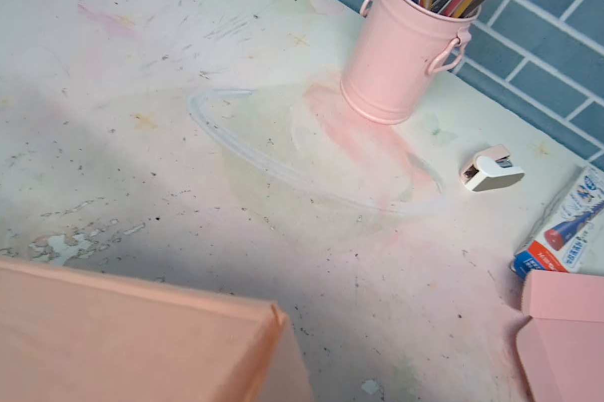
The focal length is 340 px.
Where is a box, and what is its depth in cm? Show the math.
Location: (553, 249)
Edges: (544, 213), (588, 243)
Size in pixels = √((588 − 544)² + (243 − 213)²) = 53 px
Physical size ≈ 5.3 cm
Distance = focal length × physical size ÷ size in pixels = 340 × 5.3 ÷ 53 = 34.0 cm
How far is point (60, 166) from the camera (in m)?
0.277
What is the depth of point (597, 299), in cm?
32.1
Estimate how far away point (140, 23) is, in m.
0.373
